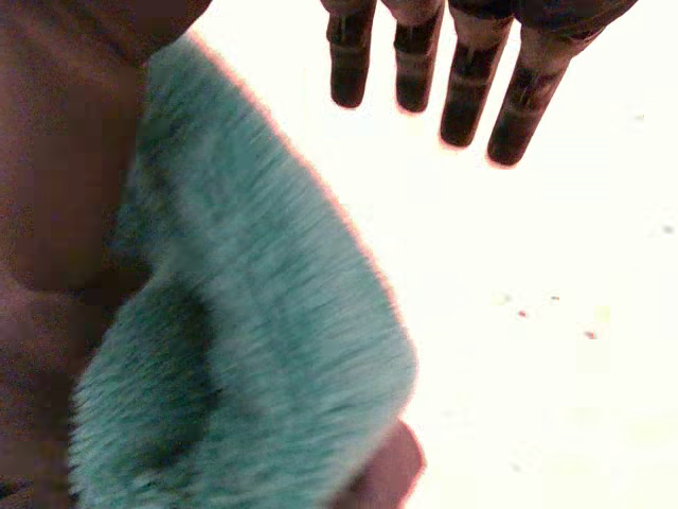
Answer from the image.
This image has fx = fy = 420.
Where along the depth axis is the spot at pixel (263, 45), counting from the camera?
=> 61.7 centimeters
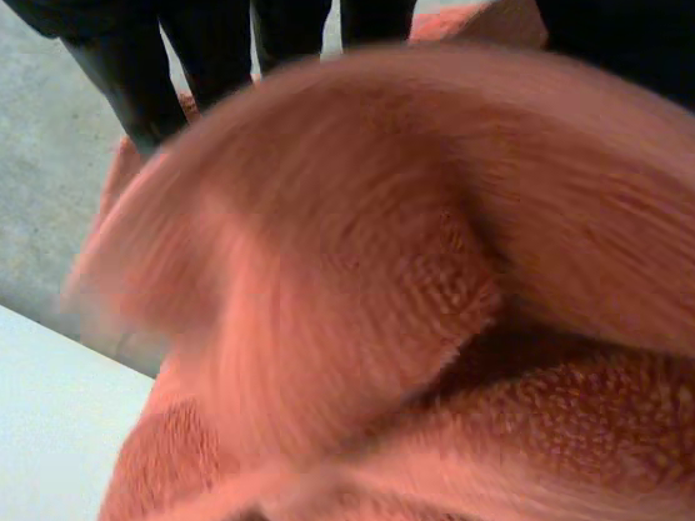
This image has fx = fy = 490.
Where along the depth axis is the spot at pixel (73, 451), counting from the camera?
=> 32.6 centimeters
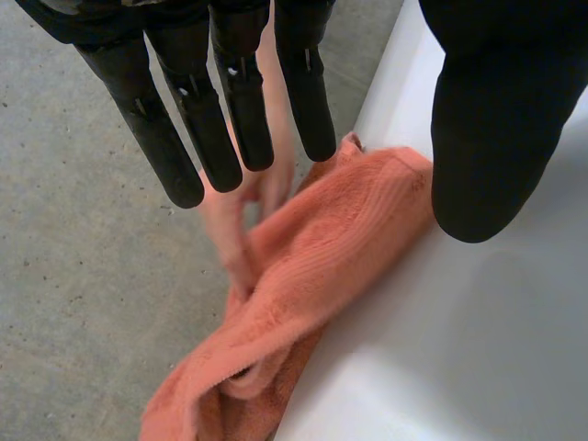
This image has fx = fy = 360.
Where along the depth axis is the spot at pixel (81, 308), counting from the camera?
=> 37.4 centimeters
